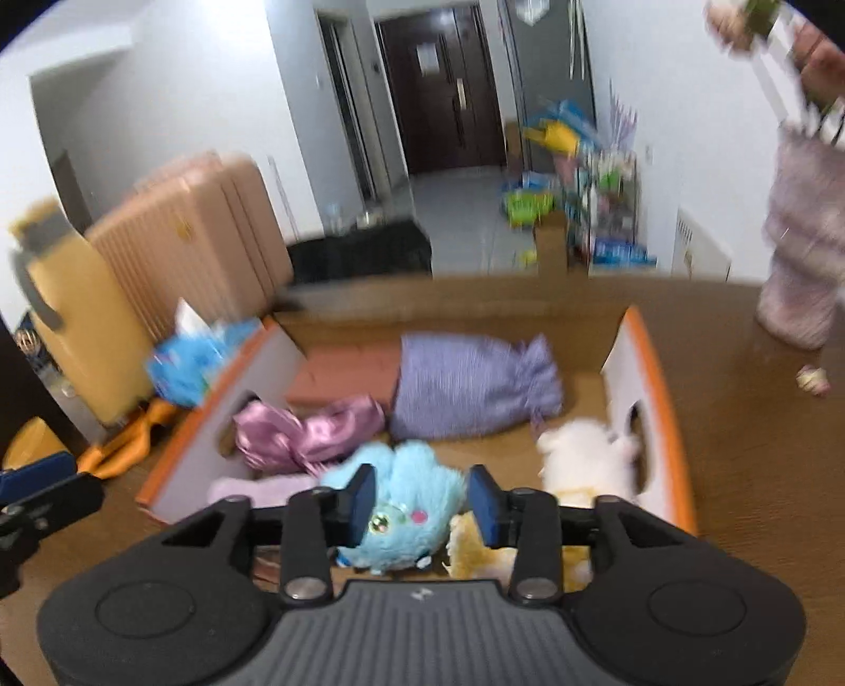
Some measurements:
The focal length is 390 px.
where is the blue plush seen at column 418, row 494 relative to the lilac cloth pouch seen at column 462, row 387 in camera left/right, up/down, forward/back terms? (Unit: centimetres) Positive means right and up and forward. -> [-3.2, -6.4, -6.5]
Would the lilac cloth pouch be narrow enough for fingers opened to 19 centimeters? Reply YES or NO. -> YES
